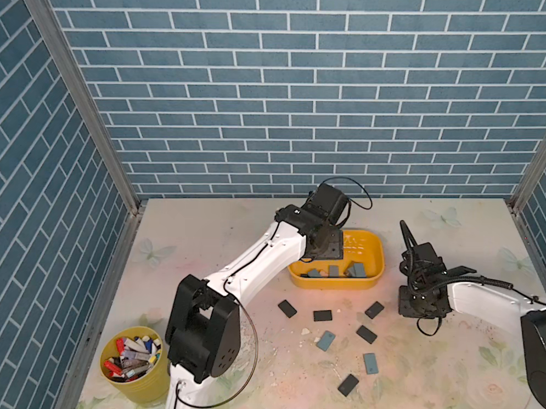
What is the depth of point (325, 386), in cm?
88.4
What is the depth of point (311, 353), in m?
0.93
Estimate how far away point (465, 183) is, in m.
1.22
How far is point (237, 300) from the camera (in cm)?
54.8
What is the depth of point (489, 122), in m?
1.05
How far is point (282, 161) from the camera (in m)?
1.16
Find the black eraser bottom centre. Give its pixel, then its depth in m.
(345, 387), 0.874 m
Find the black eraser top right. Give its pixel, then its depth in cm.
(376, 308), 100.0 cm
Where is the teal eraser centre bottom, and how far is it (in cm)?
(371, 367), 90.1 cm
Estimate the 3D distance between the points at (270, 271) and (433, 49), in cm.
65.1
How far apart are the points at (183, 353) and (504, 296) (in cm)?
47.0
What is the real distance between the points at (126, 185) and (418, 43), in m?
0.88
